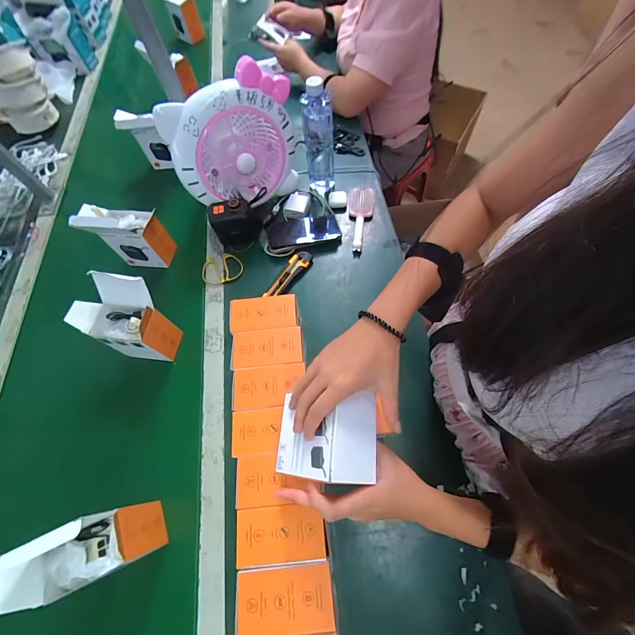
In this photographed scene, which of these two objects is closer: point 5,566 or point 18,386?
point 5,566

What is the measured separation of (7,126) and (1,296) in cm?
62.7

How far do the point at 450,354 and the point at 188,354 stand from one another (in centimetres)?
73.0

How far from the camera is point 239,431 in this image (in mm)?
434

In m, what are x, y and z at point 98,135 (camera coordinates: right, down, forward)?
(-0.760, -0.633, 1.054)

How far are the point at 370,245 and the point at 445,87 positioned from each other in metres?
0.925

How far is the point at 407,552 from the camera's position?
0.440m

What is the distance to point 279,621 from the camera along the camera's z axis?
1.128 feet

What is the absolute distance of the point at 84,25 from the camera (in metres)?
1.059

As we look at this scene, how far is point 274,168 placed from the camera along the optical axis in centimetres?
70.8

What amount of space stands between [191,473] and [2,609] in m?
0.483

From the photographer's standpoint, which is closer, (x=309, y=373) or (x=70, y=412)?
(x=309, y=373)

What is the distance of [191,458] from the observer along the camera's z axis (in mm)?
838

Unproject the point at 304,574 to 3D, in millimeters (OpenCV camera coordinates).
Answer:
(-15, 306, 361)

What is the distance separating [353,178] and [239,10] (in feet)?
3.659

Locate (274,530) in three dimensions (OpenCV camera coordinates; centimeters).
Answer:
(-5.4, 26.7, 38.0)

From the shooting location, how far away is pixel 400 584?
0.434 m

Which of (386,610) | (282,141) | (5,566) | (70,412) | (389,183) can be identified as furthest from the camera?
(389,183)

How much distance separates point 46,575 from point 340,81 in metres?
1.120

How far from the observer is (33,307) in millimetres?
668

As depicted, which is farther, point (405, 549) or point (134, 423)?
point (134, 423)

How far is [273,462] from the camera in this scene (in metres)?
0.415

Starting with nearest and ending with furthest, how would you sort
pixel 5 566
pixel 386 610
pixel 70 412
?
pixel 5 566, pixel 386 610, pixel 70 412
